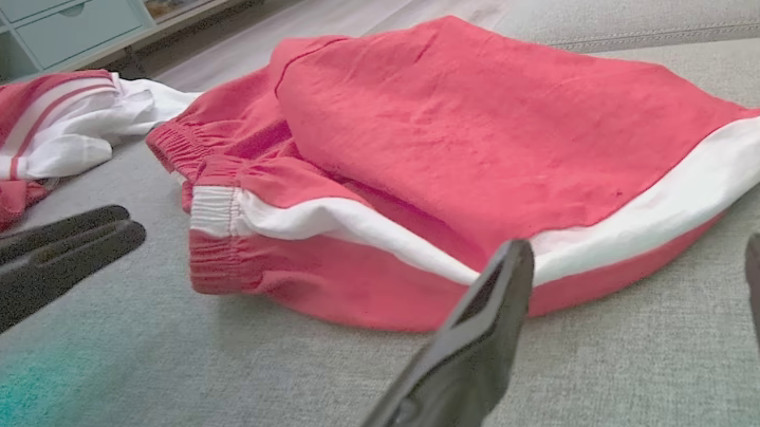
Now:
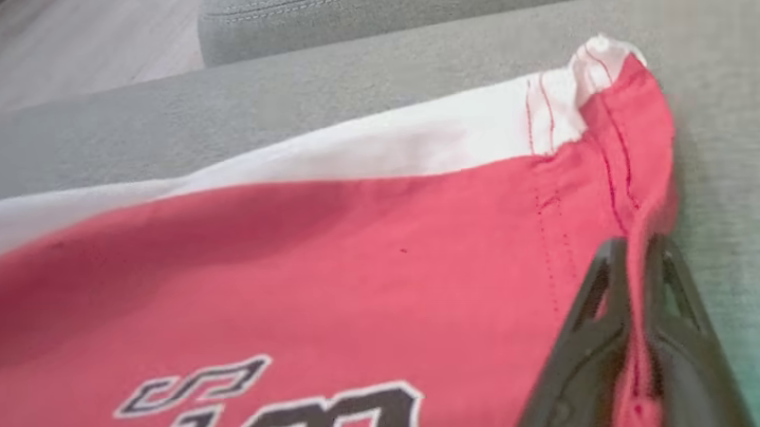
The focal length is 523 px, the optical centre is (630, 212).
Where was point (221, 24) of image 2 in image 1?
hidden
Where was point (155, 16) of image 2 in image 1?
hidden
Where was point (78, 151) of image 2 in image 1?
hidden
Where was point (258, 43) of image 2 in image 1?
hidden
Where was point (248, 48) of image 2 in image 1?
hidden
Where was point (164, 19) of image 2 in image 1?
hidden
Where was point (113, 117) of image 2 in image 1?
hidden
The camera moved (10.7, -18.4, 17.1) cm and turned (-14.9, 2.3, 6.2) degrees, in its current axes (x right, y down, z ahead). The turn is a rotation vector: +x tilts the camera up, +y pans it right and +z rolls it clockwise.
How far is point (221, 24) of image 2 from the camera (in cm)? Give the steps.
Same point in image 1: hidden, so can't triangulate
Depth by eye ≈ 37.0 cm
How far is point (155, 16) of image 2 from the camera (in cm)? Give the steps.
Same point in image 1: hidden, so can't triangulate
Depth by eye ≈ 124.8 cm
